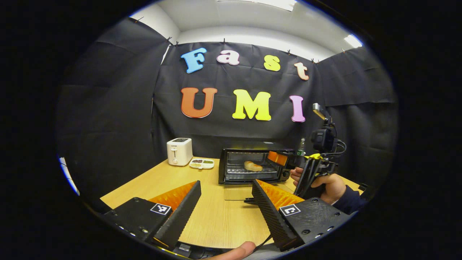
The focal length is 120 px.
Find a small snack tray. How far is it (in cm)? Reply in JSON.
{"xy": [201, 163], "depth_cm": 65.0}
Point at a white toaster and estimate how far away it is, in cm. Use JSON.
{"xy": [179, 151], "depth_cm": 58.7}
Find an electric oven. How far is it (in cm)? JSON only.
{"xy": [252, 165], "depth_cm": 48.4}
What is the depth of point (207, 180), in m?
0.476
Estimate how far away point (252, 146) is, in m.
0.502
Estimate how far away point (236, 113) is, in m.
0.907
